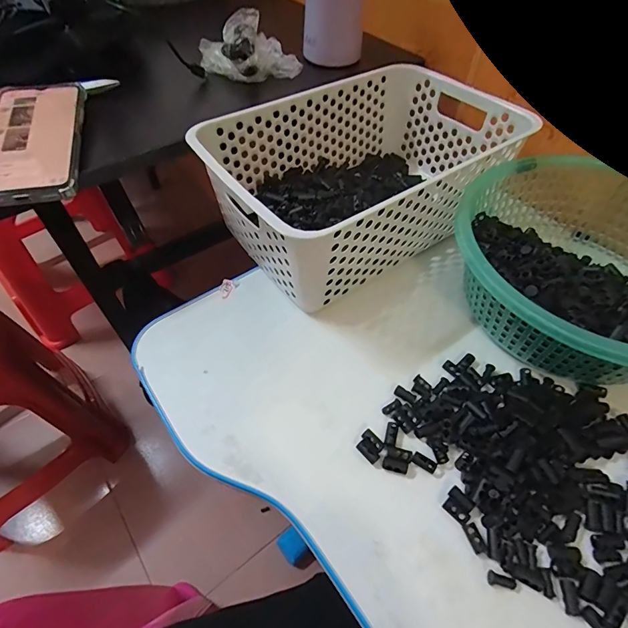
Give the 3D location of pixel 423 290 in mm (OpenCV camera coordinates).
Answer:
(113, -25, 403)

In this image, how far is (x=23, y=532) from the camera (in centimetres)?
78.6

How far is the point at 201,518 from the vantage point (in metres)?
0.840

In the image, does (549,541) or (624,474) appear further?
(624,474)

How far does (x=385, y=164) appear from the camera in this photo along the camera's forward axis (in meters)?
0.547

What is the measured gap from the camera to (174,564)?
0.785 m

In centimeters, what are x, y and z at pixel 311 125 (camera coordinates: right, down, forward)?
(-0.3, -22.4, 46.4)

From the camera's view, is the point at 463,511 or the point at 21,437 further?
the point at 21,437

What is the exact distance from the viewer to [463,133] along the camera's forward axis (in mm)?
472

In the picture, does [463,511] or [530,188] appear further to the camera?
[530,188]

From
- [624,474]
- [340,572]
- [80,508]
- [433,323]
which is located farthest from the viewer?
[80,508]

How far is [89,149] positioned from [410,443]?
38.3cm

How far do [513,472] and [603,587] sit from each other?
77mm

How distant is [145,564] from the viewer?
78.5 cm

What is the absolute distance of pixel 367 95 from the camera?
19.32 inches

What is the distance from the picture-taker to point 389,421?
1.018ft

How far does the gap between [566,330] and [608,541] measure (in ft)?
0.465

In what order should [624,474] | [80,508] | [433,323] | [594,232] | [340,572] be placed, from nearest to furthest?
[340,572]
[624,474]
[433,323]
[594,232]
[80,508]

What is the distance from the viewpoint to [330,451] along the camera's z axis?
302mm

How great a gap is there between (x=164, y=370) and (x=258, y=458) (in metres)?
0.115

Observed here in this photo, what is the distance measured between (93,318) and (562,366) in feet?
3.656

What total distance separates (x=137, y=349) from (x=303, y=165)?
0.294 m

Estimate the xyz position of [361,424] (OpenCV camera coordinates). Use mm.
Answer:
(38, 88, 310)
